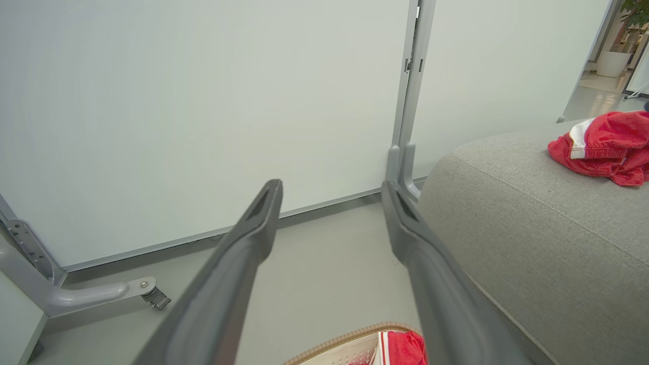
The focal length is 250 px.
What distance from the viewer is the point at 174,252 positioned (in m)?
0.721

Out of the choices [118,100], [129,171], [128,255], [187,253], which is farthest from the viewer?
[187,253]

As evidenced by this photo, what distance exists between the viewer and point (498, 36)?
2.520 ft

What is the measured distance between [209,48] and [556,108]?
1430 millimetres

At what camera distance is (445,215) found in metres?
0.551

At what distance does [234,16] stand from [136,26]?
0.176 metres

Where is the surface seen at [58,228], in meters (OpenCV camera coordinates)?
(-0.601, 0.120, 0.527)

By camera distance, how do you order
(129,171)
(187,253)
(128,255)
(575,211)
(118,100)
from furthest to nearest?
1. (187,253)
2. (128,255)
3. (129,171)
4. (118,100)
5. (575,211)

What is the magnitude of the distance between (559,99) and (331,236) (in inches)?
47.29

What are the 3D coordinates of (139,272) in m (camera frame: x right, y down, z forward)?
(-0.503, 0.263, 0.657)

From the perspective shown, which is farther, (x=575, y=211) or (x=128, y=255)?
(x=128, y=255)

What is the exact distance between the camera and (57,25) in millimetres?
385

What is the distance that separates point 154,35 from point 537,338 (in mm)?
866

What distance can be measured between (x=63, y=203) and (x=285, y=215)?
0.519 m

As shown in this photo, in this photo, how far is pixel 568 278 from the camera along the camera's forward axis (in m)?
0.347

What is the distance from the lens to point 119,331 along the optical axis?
0.525 m

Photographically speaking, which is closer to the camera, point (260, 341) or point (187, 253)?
point (260, 341)

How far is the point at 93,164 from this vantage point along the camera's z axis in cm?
50.2

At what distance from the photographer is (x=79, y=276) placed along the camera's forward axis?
2.087ft

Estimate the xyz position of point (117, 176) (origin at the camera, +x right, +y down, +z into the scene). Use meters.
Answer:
(-0.455, 0.001, 0.532)

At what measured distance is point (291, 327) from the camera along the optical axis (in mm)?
542

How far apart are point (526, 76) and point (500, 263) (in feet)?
2.747

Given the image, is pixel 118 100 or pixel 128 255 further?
pixel 128 255
